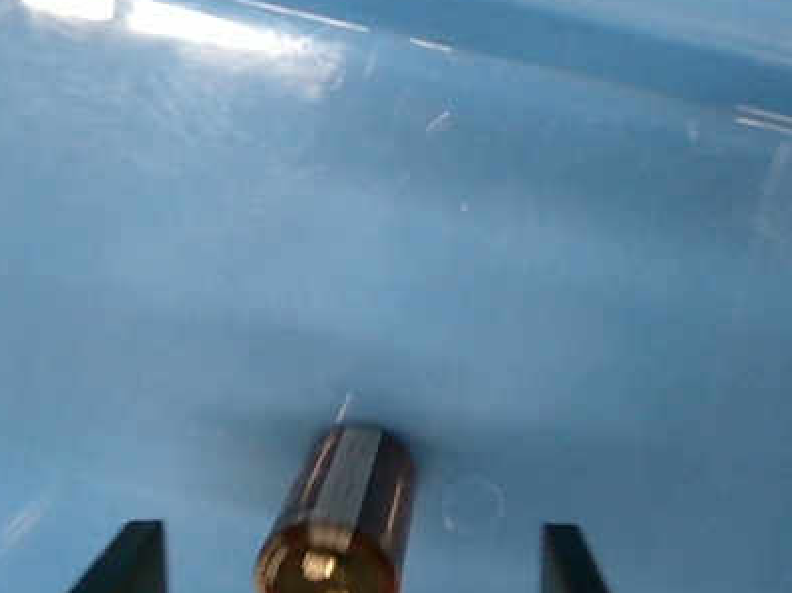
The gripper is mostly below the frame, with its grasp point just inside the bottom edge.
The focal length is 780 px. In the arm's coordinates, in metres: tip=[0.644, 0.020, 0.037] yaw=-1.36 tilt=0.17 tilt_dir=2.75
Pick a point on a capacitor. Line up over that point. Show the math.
Capacitor: pixel (328, 567)
Spot straight below the gripper: (351, 578)
Error right in the picture ≈ -0.002 m
Error up in the picture ≈ 0.009 m
Picture right, in the arm's axes = (cos(yaw), sin(yaw)) = (cos(-1.36), sin(-1.36)) = (0.209, -0.978)
Picture up, in the arm's axes = (-sin(yaw), cos(yaw)) = (0.978, 0.209)
Move = error right × picture right + error up × picture up = -0.002 × (0.209, -0.978) + 0.009 × (0.978, 0.209) = (0.008, 0.004) m
New position = tip + move = (0.644, 0.020) + (0.008, 0.004) = (0.652, 0.024) m
Length of the move = √(0.008² + 0.004²) = 0.009 m
Lined up already (within 0.02 m)? 0.009 < 0.02, so yes
